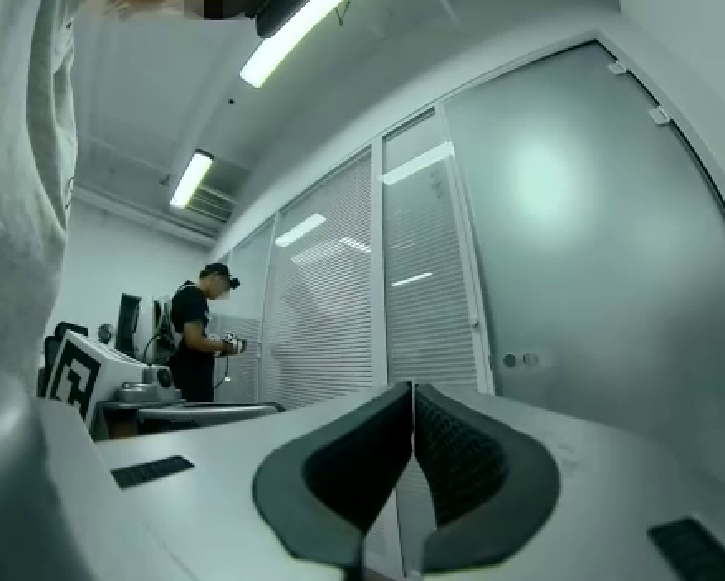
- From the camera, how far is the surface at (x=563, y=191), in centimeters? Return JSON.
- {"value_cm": 61.7}
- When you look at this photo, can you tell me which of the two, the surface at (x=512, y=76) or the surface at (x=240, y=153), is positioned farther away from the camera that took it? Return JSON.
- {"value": "surface at (x=240, y=153)"}
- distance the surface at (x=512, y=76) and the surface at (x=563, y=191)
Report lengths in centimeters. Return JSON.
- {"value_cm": 70.2}
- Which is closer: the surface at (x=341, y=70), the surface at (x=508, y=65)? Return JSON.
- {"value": "surface at (x=508, y=65)"}
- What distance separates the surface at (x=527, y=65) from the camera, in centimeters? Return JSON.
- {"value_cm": 72.6}
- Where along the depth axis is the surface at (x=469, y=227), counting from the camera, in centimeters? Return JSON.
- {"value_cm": 85.0}
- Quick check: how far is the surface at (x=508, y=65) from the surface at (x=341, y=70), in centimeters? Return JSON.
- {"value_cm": 193.8}
